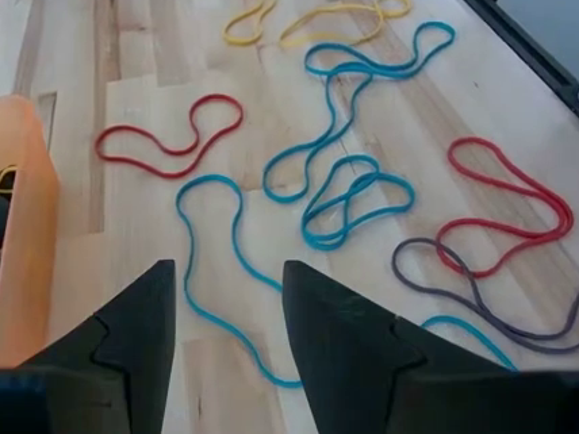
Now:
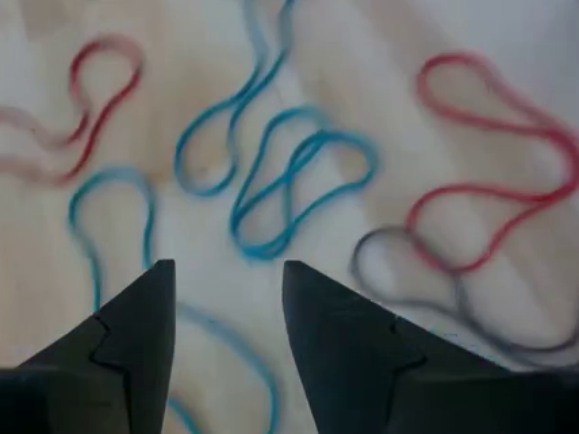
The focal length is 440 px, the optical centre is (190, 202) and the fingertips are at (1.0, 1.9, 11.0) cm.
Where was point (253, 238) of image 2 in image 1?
[318, 232]
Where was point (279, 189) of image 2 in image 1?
[340, 204]
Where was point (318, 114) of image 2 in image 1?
[373, 161]
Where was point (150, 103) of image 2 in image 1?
[248, 139]
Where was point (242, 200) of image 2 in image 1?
[312, 207]
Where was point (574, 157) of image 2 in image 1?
[560, 214]
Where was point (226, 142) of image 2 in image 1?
[303, 170]
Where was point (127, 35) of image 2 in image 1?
[234, 96]
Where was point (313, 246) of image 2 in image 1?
[362, 244]
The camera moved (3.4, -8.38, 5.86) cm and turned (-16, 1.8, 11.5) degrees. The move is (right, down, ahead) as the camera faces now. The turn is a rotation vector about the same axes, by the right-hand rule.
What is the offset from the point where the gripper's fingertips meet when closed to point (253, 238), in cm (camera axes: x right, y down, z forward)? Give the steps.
Same point in image 1: (318, 232)
Lens distortion: small
With the camera's turn undone = (318, 232) rotated by (16, -1.8, -11.5) degrees = (297, 83)
Disparity in y = 83 - 238 = -155 px
Pixels from centre = 83 - 202 = -119 px
Depth = (focal length · move down - pixels from centre · move ahead) / disparity = (440 · (-8.38) - (-119) · 5.86) / (-155) = (-3687.2 - (-697.34)) / (-155) = -2989.86 / (-155) = 19.3 cm
Right of the camera = (x - centre x) · depth / focal length = (253 - 190) · 19.3 / 440 = 2.8 cm
Down from the camera = (y - centre y) · depth / focal length = (238 - 202) · 19.3 / 440 = 1.6 cm
From the fingertips = (right, down, depth) - fingertips = (2.8, 1.6, 19.3) - (1.0, 1.9, 11.0) = (1.8, -0.3, 8.3) cm
If I closed now, would that point be between the fingertips? no
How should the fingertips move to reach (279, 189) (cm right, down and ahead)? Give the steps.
Same point in image 1: (340, 204)
Lens distortion: small
With the camera's turn undone = (340, 204) rotated by (16, -1.8, -11.5) degrees = (316, 49)
Disparity in y = 49 - 189 = -140 px
Pixels from centre = 49 - 202 = -153 px
Depth = (focal length · move down - pixels from centre · move ahead) / disparity = (440 · (-8.38) - (-153) · 5.86) / (-140) = (-3687.2 - (-896.58)) / (-140) = -2790.62 / (-140) = 19.9 cm
Right of the camera = (x - centre x) · depth / focal length = (279 - 190) · 19.9 / 440 = 4.0 cm
Down from the camera = (y - centre y) · depth / focal length = (189 - 202) · 19.9 / 440 = -0.6 cm
From the fingertips = (right, down, depth) - fingertips = (4.0, -0.6, 19.9) - (1.0, 1.9, 11.0) = (3.0, -2.5, 8.9) cm
If I closed now, would that point be between the fingertips? no
